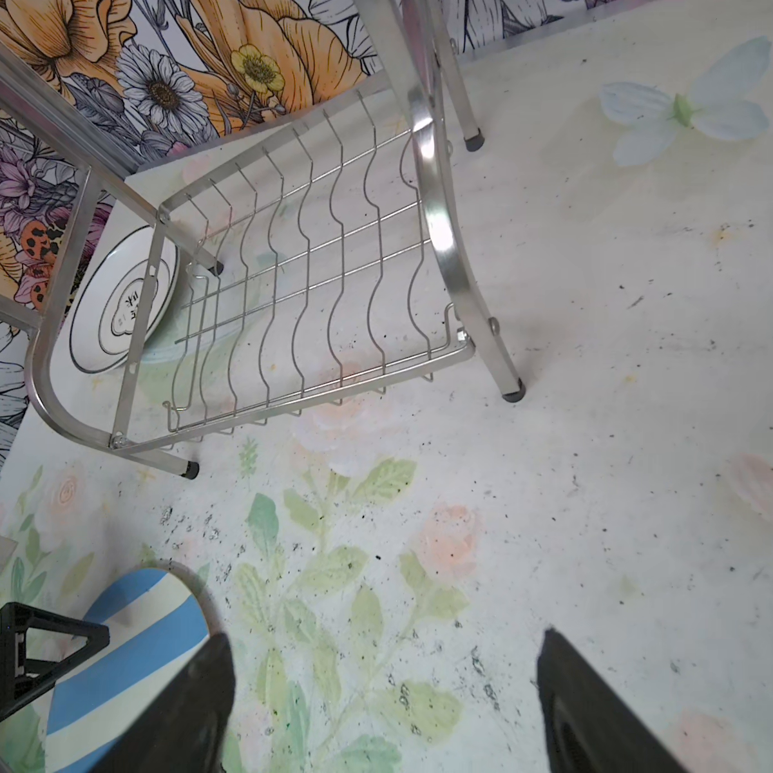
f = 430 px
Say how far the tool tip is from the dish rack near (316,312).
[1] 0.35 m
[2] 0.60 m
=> [1]
